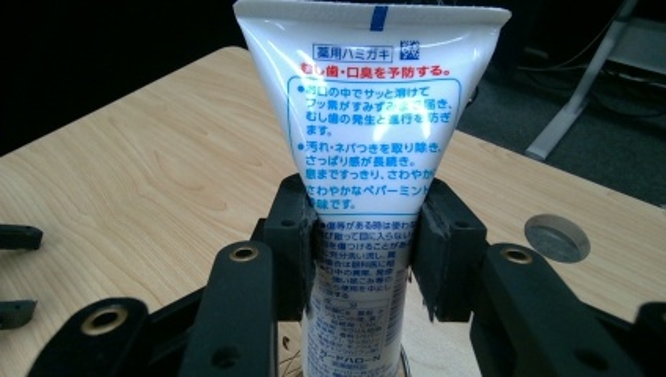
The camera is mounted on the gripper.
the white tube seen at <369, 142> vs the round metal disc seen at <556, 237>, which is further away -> the round metal disc
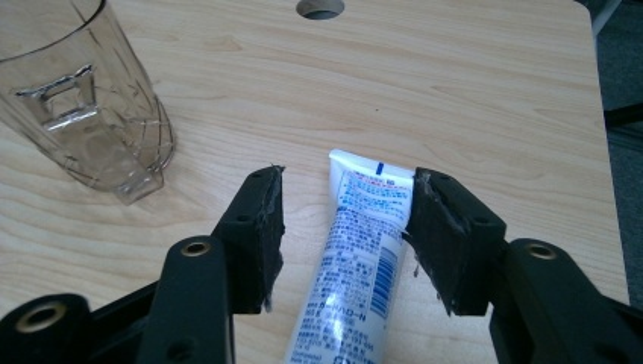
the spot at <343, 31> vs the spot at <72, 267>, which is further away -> the spot at <343, 31>
